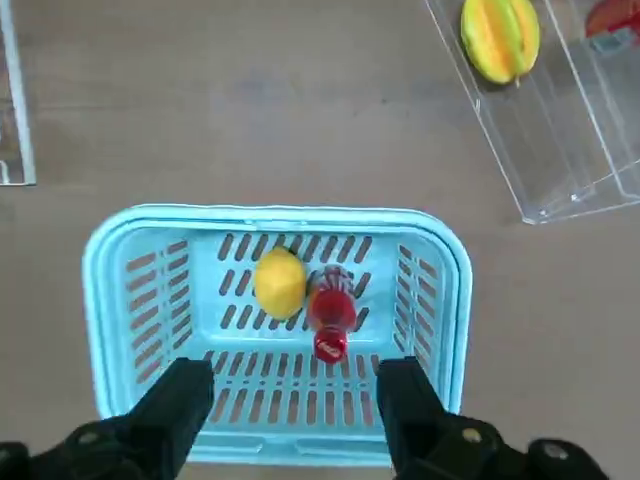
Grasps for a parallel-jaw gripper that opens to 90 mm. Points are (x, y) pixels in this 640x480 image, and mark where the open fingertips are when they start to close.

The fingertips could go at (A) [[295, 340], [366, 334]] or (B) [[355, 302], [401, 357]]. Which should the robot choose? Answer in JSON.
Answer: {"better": "A", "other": "misses"}

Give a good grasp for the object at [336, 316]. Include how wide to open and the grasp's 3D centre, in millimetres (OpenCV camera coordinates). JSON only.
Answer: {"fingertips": [[301, 306], [364, 352]], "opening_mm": 71, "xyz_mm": [9, 77, 346]}

